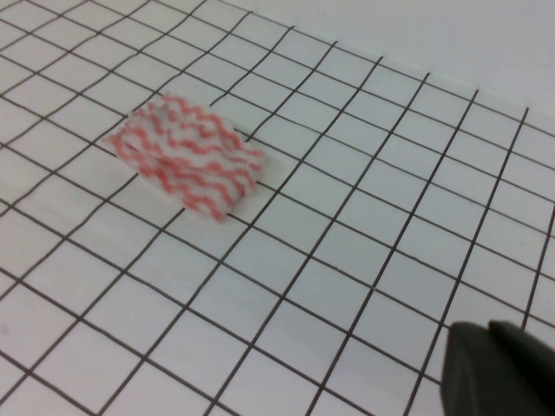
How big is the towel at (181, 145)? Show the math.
Real span ≈ 11.0 cm
Opposite edges: (134, 111), (248, 195)
Span in pixels = sqrt((248 - 134)^2 + (195 - 111)^2) = 142 px
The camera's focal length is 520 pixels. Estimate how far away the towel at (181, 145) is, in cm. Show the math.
Depth = focal length * real span / span in pixels = 520 * 11.0 / 142 = 40.3 cm
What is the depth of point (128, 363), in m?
0.300
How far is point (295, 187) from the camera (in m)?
0.393
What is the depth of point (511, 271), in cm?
36.9
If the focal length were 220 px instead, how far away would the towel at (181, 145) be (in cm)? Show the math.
Depth = focal length * real span / span in pixels = 220 * 11.0 / 142 = 17.0 cm
